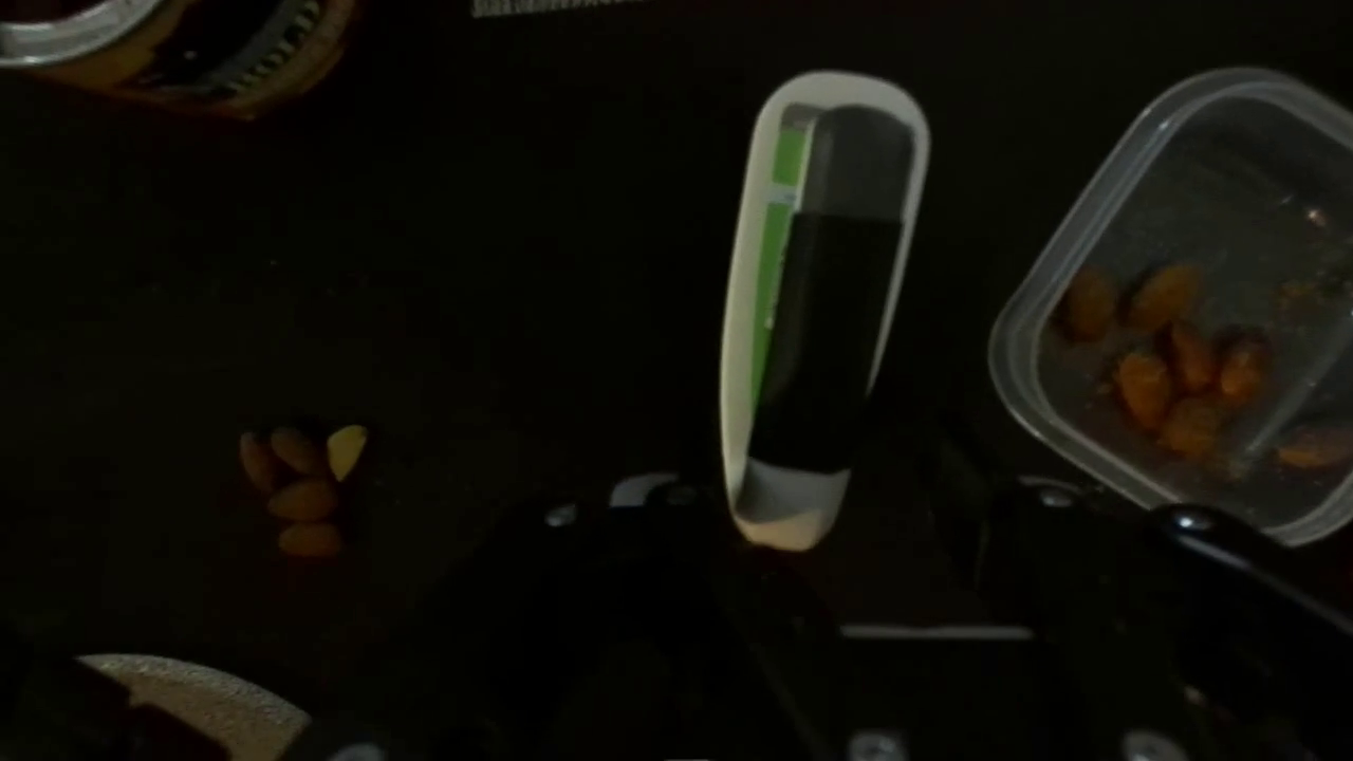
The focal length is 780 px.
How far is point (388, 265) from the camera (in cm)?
20.5
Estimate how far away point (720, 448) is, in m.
0.209
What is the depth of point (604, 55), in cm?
19.4
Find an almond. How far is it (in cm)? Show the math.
Position in the image: (302, 503)
Opposite edges: (271, 499), (336, 499)
Apparent size = 336 - 271 = 65 px
Real size ≈ 1.8 cm
Depth = focal length × real size / apparent size = 780 × 1.8 / 65 = 21.6 cm
